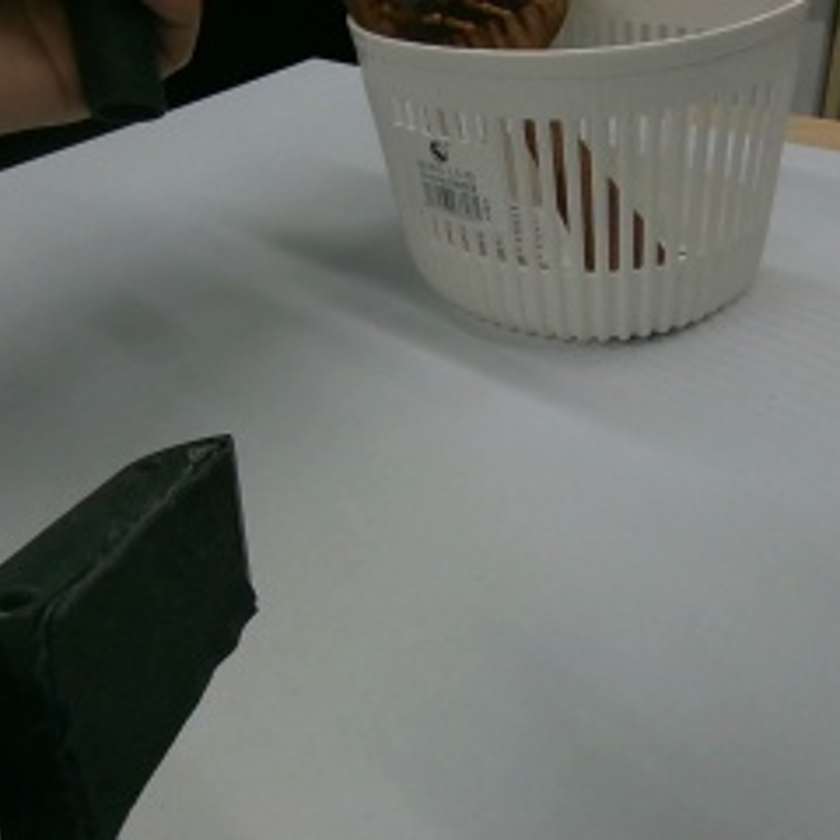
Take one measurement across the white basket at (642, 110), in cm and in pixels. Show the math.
Real size ≈ 13.3 cm
Edges: (390, 169), (775, 169)
Apparent size = 775 - 390 = 385 px
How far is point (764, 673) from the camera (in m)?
0.17
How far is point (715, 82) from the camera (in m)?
0.22
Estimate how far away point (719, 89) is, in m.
0.22
